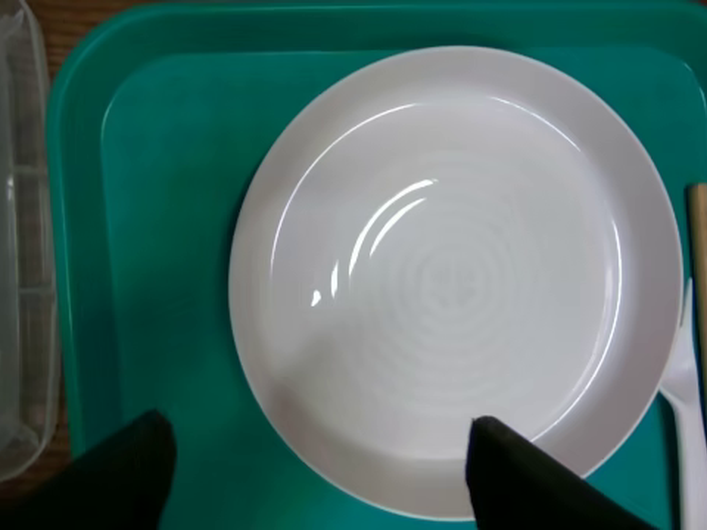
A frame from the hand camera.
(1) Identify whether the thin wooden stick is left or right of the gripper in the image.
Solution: right
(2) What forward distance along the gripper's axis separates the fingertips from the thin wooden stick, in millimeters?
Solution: 138
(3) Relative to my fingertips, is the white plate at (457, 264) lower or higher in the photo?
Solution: higher
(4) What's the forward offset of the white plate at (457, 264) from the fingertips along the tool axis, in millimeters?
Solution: 113
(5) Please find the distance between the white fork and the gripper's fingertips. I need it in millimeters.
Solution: 202
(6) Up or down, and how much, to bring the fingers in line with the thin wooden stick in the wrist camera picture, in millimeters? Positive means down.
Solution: -5
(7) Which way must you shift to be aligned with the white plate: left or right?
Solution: right
